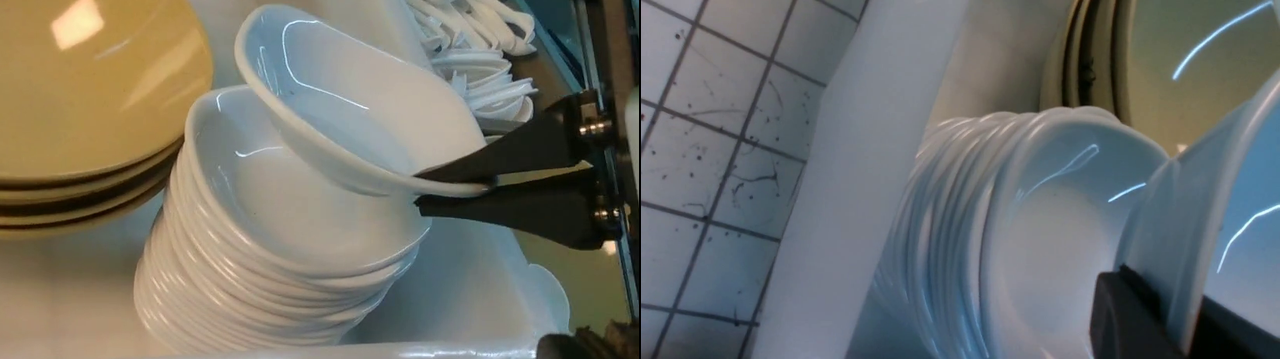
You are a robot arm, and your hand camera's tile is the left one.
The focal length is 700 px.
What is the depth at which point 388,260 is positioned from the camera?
1.147 ft

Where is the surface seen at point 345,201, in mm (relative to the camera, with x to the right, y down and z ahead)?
(14, 12, 379)

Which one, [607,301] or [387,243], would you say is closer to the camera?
[387,243]

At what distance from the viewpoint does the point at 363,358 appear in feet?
1.046

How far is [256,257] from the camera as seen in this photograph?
1.087 ft

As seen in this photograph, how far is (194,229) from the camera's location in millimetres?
352

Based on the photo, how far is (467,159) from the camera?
11.83 inches

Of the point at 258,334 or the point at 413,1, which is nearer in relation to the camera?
the point at 258,334

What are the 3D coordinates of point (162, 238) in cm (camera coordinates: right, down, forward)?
(-8.6, 3.2, 38.8)

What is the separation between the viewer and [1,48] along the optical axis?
1.487 ft

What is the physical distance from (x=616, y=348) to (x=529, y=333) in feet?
0.890

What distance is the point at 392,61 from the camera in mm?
369

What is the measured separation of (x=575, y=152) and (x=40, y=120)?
1.064 ft

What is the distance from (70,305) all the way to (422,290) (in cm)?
21.8

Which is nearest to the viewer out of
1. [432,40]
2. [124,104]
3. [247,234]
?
[247,234]

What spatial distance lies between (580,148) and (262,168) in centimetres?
16.9

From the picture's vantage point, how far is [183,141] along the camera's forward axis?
0.383 meters

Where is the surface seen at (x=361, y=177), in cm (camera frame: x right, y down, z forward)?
(1.8, 0.0, 29.7)

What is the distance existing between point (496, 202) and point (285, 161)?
0.435 ft

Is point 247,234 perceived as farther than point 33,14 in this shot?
No

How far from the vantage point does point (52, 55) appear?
46.3 centimetres

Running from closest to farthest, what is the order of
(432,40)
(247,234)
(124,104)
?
(247,234) < (124,104) < (432,40)

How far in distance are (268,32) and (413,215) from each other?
0.405 feet
